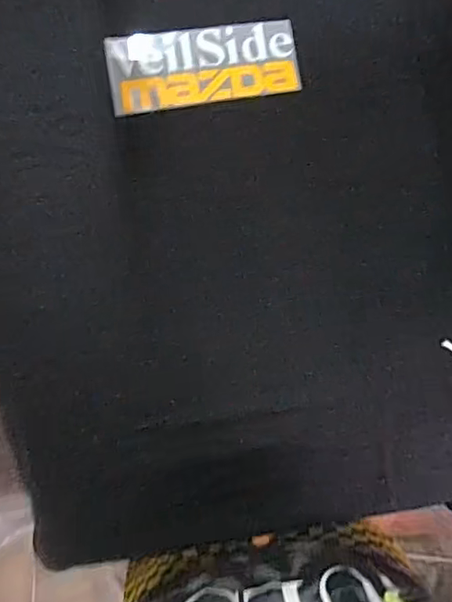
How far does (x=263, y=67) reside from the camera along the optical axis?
0.470 metres

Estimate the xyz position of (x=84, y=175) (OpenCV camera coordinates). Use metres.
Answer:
(-0.134, -0.119, 0.482)

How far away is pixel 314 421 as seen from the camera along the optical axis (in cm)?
49.8

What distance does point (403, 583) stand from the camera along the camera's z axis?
613 mm

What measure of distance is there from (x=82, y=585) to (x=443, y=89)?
868 millimetres

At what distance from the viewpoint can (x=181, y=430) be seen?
487 millimetres

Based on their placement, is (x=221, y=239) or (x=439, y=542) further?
(x=439, y=542)

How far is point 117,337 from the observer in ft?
1.548

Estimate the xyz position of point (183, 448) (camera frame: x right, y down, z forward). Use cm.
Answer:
(-3.8, 13.1, 48.6)

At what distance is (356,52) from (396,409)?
1.105ft

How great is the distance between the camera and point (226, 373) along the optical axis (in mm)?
500

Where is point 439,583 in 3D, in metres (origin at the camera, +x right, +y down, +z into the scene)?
(0.543, 0.709, 1.411)

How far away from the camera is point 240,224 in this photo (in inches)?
19.56

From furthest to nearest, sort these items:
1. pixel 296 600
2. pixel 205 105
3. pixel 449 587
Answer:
pixel 449 587, pixel 205 105, pixel 296 600

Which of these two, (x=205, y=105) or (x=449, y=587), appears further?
(x=449, y=587)

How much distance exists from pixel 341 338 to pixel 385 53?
27.5cm

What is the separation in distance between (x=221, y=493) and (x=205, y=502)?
0.61 inches

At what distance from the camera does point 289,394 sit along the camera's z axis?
1.647 feet

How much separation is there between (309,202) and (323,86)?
110 mm

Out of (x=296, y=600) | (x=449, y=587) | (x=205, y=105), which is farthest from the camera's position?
(x=449, y=587)

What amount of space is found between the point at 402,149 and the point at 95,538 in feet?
1.459

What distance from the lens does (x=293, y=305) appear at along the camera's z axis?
0.506 meters

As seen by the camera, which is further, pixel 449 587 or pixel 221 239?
pixel 449 587
